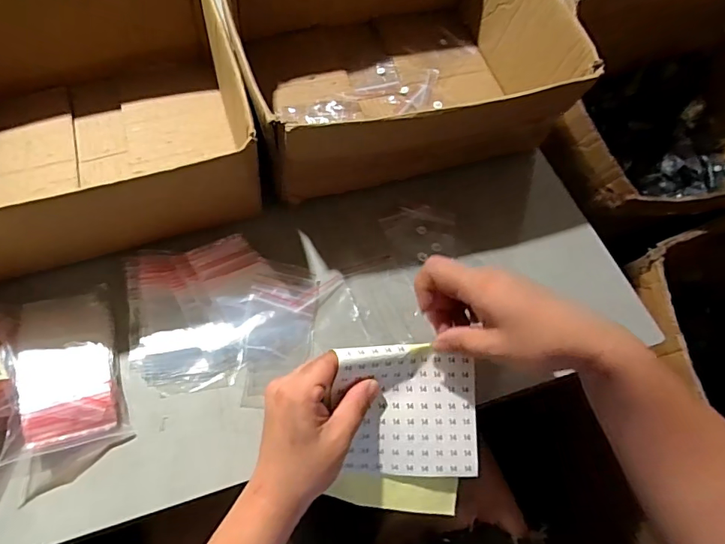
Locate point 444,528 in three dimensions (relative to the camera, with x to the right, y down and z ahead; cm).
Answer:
(8.8, 28.2, 55.4)

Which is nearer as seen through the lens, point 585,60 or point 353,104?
point 585,60

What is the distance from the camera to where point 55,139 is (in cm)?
47.7

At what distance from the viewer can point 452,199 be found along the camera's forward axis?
1.687 feet

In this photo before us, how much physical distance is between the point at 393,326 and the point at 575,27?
1.135 ft

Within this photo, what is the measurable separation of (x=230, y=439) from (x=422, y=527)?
0.285 metres

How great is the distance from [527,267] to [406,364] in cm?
18.8

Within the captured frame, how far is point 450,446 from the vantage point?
402 millimetres

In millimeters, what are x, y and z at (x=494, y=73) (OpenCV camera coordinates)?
(167, -255, 607)

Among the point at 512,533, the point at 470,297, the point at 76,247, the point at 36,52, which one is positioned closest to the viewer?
the point at 470,297

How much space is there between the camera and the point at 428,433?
0.399 m

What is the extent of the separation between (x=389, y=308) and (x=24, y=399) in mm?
317

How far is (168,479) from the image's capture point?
14.71 inches

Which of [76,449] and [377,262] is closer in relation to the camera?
[76,449]

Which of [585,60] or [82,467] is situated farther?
[585,60]

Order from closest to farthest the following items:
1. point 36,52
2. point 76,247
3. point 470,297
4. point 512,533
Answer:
1. point 470,297
2. point 76,247
3. point 36,52
4. point 512,533

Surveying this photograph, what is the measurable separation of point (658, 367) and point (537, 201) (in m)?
0.255

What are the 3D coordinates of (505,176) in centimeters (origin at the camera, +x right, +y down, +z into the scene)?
(15.9, -10.9, 54.3)

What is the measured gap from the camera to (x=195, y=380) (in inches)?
15.95

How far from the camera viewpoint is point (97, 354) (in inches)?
15.38

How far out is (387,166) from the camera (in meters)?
0.462

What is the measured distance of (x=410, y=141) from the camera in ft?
1.424

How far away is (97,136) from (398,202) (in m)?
0.343
